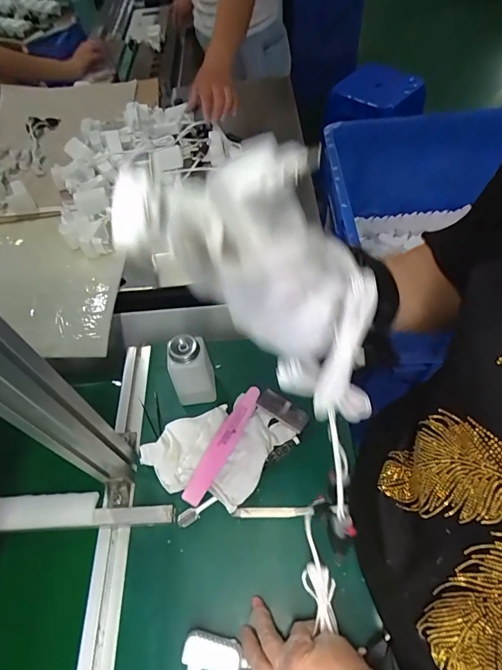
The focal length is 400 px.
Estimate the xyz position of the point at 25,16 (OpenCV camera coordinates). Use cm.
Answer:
(-86.1, -121.4, 151.0)

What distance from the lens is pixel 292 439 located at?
0.548 m

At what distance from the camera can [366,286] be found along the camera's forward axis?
0.220 metres

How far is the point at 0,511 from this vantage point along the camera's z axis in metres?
0.497

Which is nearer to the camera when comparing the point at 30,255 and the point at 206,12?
the point at 30,255

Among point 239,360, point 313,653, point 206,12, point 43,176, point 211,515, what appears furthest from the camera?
point 206,12

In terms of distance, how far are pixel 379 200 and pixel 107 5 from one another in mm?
1284

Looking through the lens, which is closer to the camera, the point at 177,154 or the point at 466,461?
the point at 466,461

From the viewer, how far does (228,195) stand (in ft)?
0.703

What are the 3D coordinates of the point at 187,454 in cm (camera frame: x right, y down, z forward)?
(-8.6, 16.1, 53.5)

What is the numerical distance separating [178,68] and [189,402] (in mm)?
1471

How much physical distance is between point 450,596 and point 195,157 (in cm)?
77.1

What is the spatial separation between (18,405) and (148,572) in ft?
0.925

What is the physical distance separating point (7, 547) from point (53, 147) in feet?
2.991

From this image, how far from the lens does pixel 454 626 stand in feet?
0.765

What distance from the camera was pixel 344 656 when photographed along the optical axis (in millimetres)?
358

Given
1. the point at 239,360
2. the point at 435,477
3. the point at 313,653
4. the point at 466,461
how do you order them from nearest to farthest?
the point at 466,461, the point at 435,477, the point at 313,653, the point at 239,360

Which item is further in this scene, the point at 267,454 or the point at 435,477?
the point at 267,454

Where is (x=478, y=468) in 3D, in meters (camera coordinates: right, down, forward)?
(0.126, 0.074, 0.220)

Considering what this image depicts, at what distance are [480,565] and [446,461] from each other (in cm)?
5.8

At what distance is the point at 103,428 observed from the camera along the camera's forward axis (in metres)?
0.454

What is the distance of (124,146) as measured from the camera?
2.412 feet

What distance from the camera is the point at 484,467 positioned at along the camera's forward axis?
0.702 ft
